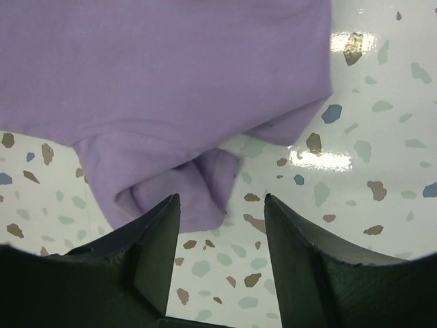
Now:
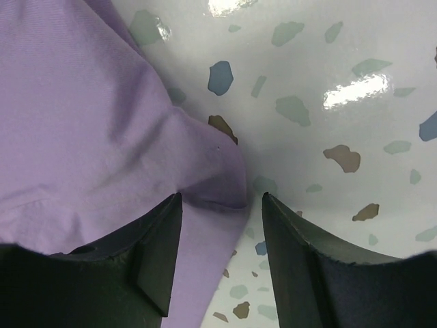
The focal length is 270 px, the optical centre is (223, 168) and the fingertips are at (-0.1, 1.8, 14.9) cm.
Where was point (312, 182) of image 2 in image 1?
[351, 198]
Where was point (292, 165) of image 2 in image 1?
[345, 183]
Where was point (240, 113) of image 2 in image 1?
[332, 139]
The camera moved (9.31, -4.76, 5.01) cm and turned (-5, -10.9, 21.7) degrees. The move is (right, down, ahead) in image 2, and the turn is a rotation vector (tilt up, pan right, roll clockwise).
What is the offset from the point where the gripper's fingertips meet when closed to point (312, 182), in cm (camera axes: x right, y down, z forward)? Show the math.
In image 1: (351, 198)
Lens distortion: small
Corrected for the turn = (351, 198) rotated by (5, 10.9, -21.7) degrees = (418, 111)
Disparity in x = 418 − 312 = 106 px
Pixels from centre = 418 − 223 = 195 px
Depth = (focal length × move right − pixels from centre × move ahead) ÷ disparity = (270 × 9.31 − 195 × 5.01) ÷ 106 = (2513.7 − 976.95) ÷ 106 = 1536.75 ÷ 106 = 14.5 cm
Right of the camera = (x − centre x) × depth ÷ focal length = (312 − 223) × 14.5 ÷ 270 = 4.8 cm
Down from the camera = (y − centre y) × depth ÷ focal length = (182 − 168) × 14.5 ÷ 270 = 0.8 cm
From the fingertips = (right, down, depth) − fingertips = (4.8, 0.8, 14.5) − (-0.1, 1.8, 14.9) = (4.9, -1.0, -0.4) cm
Between the fingers? maybe
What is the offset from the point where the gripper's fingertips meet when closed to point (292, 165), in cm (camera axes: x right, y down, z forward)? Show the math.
In image 1: (345, 183)
Lens distortion: small
Corrected for the turn = (345, 183) rotated by (5, 10.9, -21.7) degrees = (405, 98)
Disparity in x = 405 − 292 = 113 px
Pixels from centre = 405 − 223 = 182 px
Depth = (focal length × move right − pixels from centre × move ahead) ÷ disparity = (270 × 9.31 − 182 × 5.01) ÷ 113 = (2513.7 − 911.82) ÷ 113 = 1601.88 ÷ 113 = 14.2 cm
Right of the camera = (x − centre x) × depth ÷ focal length = (292 − 223) × 14.2 ÷ 270 = 3.6 cm
Down from the camera = (y − centre y) × depth ÷ focal length = (165 − 168) × 14.2 ÷ 270 = -0.2 cm
From the fingertips = (right, down, depth) − fingertips = (3.6, -0.2, 14.2) − (-0.1, 1.8, 14.9) = (3.7, -2.0, -0.7) cm
Between the fingers? maybe
